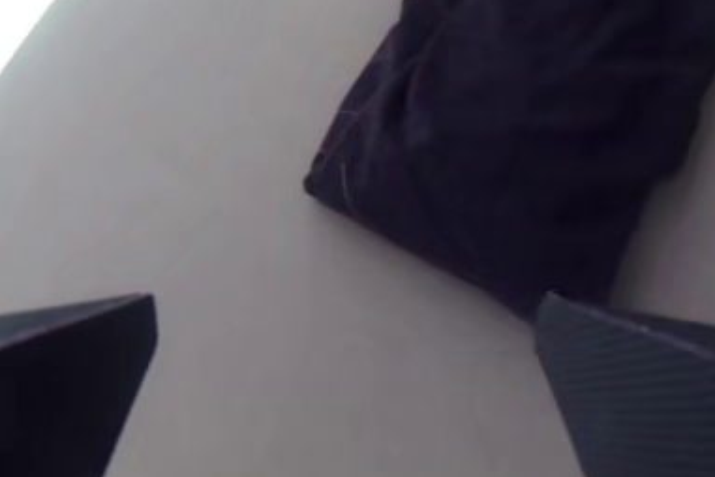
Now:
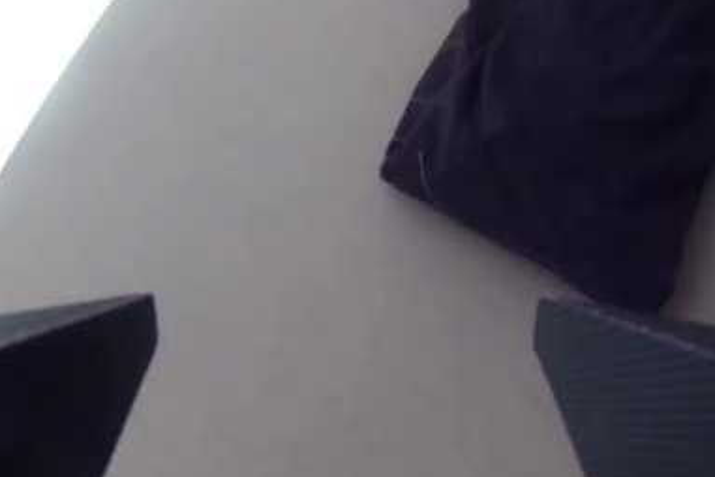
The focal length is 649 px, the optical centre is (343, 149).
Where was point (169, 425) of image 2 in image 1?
hidden
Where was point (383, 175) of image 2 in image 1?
[307, 188]
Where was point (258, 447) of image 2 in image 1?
[179, 464]
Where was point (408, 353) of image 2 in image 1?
[331, 371]
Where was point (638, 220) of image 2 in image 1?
[571, 235]
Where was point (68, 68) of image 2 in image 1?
[1, 77]
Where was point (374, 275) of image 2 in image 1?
[297, 290]
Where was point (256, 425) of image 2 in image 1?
[177, 441]
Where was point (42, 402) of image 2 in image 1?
on the gripper
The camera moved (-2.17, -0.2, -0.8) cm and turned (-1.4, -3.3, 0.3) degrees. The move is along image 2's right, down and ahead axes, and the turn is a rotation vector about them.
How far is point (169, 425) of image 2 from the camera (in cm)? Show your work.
Same point in image 1: hidden, so can't triangulate
Estimated depth ≈ 33.7 cm
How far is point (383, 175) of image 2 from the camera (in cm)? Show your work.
Same point in image 1: (307, 188)
Lens distortion: small
Corrected for the turn = (307, 188) rotated by (1.4, 3.3, -0.3) degrees = (345, 172)
Shift in x = 345 - 383 = -38 px
Pixels from centre = 345 - 343 = 2 px
Depth = (focal length · move right - pixels from centre · move ahead) / shift = (649 · (-2.17) - 2 · (-0.8)) / (-38) = (-1408.33 - (-1.6)) / (-38) = -1406.73 / (-38) = 37.0 cm
